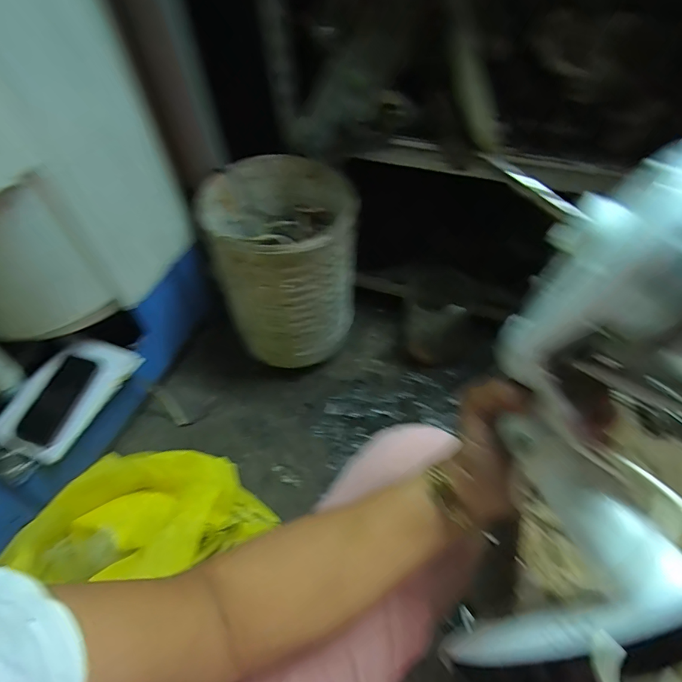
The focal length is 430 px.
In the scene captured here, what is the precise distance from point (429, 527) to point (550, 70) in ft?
2.329

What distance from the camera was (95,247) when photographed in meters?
0.806

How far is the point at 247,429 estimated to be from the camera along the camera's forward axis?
0.897 m

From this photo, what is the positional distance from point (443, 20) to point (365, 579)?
73.4 cm

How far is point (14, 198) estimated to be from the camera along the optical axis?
1.838 feet

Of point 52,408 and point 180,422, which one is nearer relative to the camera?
point 52,408

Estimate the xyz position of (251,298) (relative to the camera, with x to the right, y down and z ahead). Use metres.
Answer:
(-0.163, -0.077, 0.790)

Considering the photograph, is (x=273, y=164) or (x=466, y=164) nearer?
(x=466, y=164)

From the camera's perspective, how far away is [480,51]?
64.3 centimetres

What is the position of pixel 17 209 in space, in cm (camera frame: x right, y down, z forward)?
(-43.1, -17.6, 57.7)

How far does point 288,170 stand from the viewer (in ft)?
2.643

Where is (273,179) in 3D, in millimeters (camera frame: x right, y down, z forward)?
(-129, -305, 820)

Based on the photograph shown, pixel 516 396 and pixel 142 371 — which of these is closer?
pixel 516 396

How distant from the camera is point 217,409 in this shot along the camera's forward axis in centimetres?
93.1

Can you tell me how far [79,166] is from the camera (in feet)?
1.965

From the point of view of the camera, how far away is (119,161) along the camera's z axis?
24.82 inches

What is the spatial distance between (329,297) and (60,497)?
0.520m

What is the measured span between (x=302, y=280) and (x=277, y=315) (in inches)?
3.84

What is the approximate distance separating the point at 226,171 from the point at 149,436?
0.546 metres

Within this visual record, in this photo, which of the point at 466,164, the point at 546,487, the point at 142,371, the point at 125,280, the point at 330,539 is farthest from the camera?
the point at 125,280

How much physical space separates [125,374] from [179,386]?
195 millimetres

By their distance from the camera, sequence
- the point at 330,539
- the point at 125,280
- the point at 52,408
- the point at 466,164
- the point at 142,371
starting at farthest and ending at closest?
1. the point at 125,280
2. the point at 142,371
3. the point at 52,408
4. the point at 466,164
5. the point at 330,539

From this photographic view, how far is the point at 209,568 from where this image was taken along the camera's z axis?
334mm
